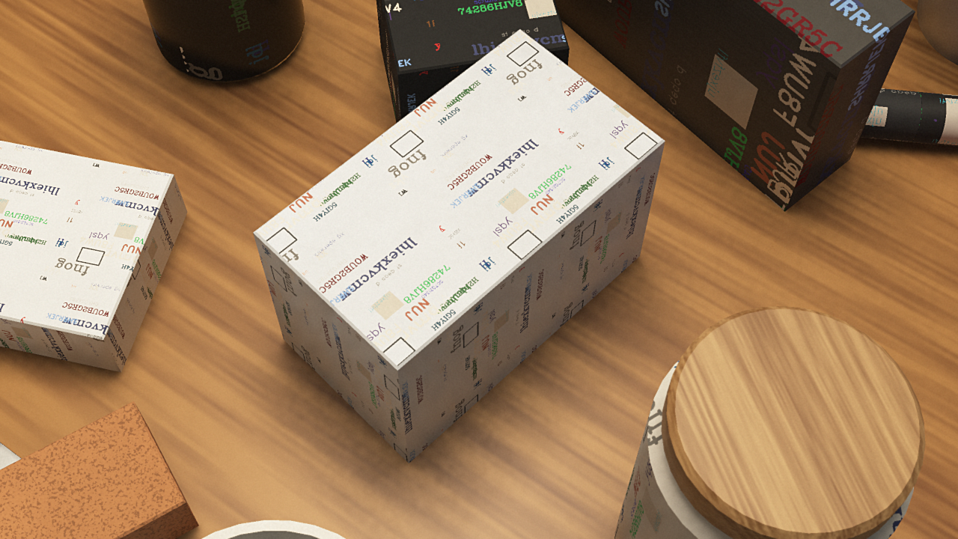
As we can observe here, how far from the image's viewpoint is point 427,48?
0.476m

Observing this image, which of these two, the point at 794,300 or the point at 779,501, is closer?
the point at 779,501

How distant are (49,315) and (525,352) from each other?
0.175 meters

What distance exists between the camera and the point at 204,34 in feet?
1.687

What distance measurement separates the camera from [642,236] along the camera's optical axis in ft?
1.598

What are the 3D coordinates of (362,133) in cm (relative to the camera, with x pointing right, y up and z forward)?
(-4.9, 5.8, 53.2)

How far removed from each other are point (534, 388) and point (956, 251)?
181 mm

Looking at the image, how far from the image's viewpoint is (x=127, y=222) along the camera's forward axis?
1.561 feet

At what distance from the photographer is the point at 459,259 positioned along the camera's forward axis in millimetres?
409

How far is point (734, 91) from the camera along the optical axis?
49.1cm

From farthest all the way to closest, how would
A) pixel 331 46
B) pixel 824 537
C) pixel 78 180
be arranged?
pixel 331 46
pixel 78 180
pixel 824 537

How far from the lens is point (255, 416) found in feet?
1.531

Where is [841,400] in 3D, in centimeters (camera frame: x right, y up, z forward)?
(9.7, -3.5, 33.5)

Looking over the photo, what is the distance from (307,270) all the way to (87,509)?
0.366ft

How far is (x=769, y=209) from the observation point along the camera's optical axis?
51.4cm

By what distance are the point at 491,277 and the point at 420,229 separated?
0.030m

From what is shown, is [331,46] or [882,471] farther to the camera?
[331,46]

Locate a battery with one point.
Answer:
[914, 117]
